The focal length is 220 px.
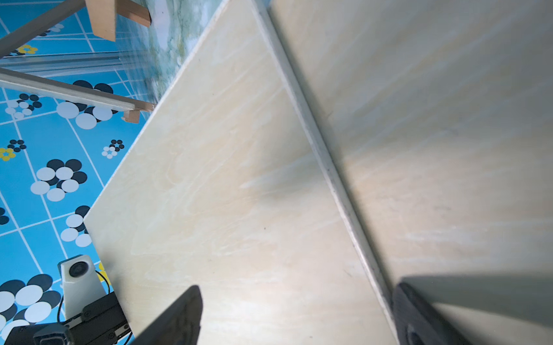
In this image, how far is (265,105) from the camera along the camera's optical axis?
114 mm

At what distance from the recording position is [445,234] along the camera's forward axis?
71mm

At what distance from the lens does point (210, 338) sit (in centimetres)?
21.6

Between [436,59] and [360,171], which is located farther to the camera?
[360,171]

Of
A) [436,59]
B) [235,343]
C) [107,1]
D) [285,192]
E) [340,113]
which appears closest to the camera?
[436,59]

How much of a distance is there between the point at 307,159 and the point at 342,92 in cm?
3.3

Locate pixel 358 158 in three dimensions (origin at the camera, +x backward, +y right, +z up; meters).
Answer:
(-0.088, 0.034, 0.005)

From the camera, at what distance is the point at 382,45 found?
0.069 metres

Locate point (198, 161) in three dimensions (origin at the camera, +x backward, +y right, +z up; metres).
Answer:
(-0.167, -0.057, 0.008)

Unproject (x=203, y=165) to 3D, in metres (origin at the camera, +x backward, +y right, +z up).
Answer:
(-0.163, -0.052, 0.005)

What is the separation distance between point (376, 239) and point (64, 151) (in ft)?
2.855

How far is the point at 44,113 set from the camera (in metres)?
0.660

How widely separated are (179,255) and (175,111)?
12.4 centimetres

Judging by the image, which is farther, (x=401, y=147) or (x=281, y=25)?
(x=281, y=25)

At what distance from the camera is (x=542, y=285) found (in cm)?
5.4

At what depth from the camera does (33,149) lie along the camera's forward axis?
64.5 cm

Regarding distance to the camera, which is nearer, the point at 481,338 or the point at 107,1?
the point at 481,338

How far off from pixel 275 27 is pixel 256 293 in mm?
153

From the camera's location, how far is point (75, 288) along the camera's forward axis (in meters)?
0.360

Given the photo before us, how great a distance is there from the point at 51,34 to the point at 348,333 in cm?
99.2

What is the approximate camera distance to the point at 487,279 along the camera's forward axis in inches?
2.54

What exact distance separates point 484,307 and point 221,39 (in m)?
0.160

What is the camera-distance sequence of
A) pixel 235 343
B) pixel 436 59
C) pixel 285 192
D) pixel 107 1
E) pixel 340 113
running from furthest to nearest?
1. pixel 107 1
2. pixel 235 343
3. pixel 285 192
4. pixel 340 113
5. pixel 436 59
